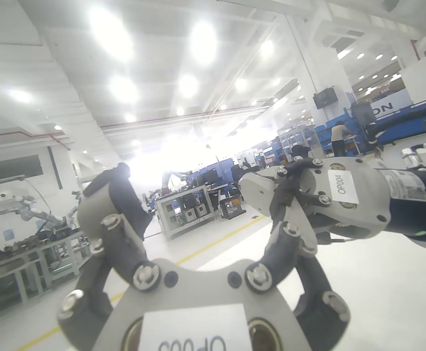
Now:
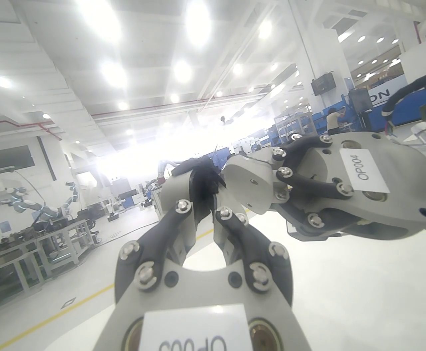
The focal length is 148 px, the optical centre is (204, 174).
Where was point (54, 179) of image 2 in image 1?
[61, 188]
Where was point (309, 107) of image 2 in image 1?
[311, 120]
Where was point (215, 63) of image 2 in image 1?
[219, 79]
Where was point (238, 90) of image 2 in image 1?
[241, 103]
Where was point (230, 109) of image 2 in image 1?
[233, 121]
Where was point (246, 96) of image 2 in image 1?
[249, 109]
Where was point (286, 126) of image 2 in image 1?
[290, 138]
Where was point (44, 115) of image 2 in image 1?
[55, 127]
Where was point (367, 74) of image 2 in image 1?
[369, 88]
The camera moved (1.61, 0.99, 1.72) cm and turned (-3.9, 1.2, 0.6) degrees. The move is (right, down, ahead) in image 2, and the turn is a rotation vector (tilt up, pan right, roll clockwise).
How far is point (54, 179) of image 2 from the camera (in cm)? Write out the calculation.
Same point in image 1: (61, 188)
Lens distortion: small
With the camera's turn undone = (61, 188) rotated by (3.9, -1.2, -0.6) degrees = (56, 180)
Disparity in x = 56 − 54 = 2 px, too small to triangulate
Estimated depth ≈ 594.2 cm
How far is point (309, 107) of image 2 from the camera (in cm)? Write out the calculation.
Same point in image 1: (311, 120)
Lens distortion: small
With the camera's turn undone = (311, 120) rotated by (3.9, -1.2, -0.6) degrees = (309, 108)
Disparity in y = 108 − 107 = 1 px, too small to triangulate
Estimated depth ≈ 621.9 cm
